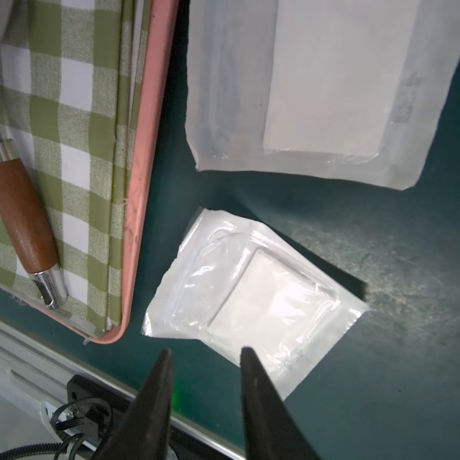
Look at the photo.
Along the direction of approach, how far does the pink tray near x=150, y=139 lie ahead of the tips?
Close to 86 mm.
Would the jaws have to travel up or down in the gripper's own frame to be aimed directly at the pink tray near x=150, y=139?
Move the gripper up.
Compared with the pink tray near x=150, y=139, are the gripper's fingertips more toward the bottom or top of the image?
The gripper's fingertips are nearer the bottom of the image than the pink tray near x=150, y=139.
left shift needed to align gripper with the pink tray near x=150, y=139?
yes
